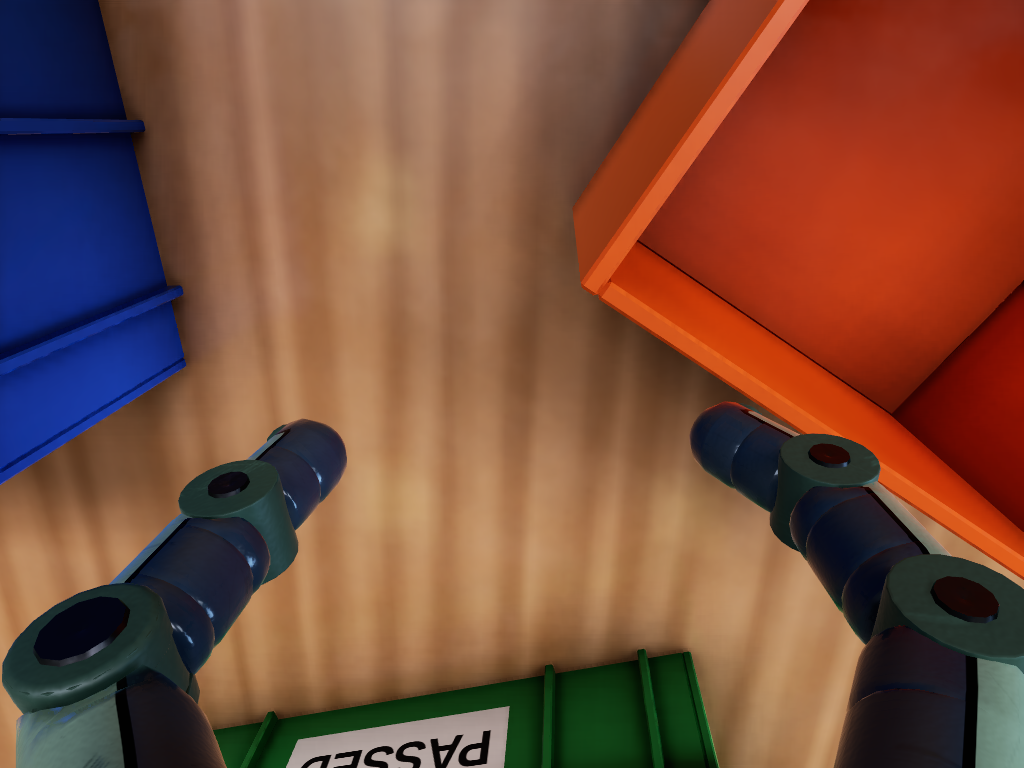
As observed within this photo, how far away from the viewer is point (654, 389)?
0.836ft

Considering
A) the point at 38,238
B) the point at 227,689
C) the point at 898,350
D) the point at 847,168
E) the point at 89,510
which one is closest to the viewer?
the point at 38,238

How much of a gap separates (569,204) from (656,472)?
0.115m

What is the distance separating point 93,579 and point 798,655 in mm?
337

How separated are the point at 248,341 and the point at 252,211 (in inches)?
2.05

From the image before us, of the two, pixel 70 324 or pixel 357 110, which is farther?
pixel 357 110

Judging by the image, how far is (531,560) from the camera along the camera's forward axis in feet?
0.950

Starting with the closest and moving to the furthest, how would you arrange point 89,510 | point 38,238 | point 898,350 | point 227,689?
point 38,238 < point 898,350 < point 89,510 < point 227,689

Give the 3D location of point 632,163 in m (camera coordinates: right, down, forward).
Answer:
(0.028, -0.051, 0.150)

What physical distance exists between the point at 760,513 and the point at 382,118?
215 millimetres

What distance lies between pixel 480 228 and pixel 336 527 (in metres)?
0.149

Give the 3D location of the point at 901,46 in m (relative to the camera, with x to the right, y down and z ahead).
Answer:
(0.122, -0.106, 0.202)

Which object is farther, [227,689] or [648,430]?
[227,689]

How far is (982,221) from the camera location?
0.219 meters

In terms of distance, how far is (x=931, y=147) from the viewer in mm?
212

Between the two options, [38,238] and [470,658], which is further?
[470,658]

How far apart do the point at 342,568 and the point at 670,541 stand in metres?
0.150

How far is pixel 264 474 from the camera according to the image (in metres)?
0.079

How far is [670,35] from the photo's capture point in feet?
0.686

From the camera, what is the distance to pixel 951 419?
221mm

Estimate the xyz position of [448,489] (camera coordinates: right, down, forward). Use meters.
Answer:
(-0.027, 0.046, 0.279)

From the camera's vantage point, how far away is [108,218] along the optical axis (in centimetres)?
22.1

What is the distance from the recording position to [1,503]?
0.299m
